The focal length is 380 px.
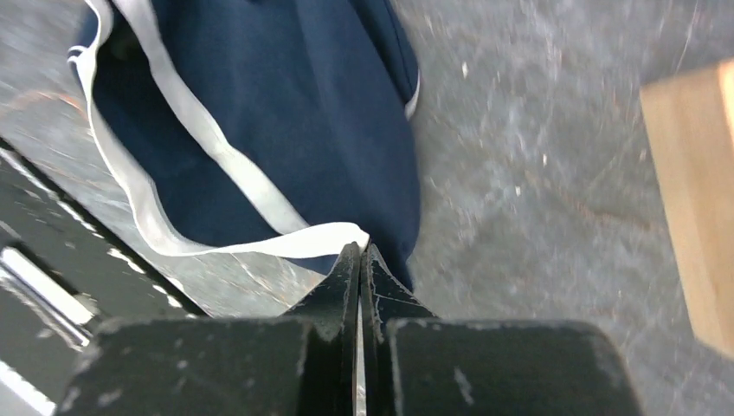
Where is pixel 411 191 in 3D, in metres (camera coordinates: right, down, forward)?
(0.025, -0.010, 0.199)

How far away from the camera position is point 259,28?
0.209 metres

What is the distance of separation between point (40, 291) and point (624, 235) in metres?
0.380

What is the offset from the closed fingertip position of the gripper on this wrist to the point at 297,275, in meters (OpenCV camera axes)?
(-0.042, 0.025, 0.091)

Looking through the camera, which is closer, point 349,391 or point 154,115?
point 349,391

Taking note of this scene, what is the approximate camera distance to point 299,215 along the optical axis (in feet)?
0.708

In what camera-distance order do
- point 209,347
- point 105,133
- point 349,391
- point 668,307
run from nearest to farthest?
point 209,347, point 349,391, point 105,133, point 668,307

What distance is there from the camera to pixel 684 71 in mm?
216

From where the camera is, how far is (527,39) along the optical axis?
218 mm

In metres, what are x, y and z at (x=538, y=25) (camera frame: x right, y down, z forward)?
(0.102, -0.107, 0.217)

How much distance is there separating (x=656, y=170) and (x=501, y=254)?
0.104 metres

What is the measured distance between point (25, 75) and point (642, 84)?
14.91 inches

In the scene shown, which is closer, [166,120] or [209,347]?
[209,347]

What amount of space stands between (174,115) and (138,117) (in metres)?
0.020

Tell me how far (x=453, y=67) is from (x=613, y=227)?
0.453ft

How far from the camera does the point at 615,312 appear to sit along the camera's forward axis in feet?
0.766

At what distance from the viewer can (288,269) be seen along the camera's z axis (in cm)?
24.0

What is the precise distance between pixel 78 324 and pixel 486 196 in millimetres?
282

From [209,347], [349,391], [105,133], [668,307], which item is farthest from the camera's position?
[668,307]

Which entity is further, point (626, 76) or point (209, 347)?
point (626, 76)

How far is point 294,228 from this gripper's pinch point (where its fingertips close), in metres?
0.076

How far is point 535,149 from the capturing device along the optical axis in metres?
0.225

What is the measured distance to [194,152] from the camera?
0.223 m

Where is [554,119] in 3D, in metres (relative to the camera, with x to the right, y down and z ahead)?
(0.113, -0.054, 0.222)

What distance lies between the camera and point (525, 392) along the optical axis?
3.1 cm

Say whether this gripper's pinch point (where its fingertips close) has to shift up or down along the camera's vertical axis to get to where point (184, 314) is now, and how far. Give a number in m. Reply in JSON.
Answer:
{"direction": "down", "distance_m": 0.053}

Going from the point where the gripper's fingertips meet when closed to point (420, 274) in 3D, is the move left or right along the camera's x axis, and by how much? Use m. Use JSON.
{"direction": "right", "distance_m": 0.036}
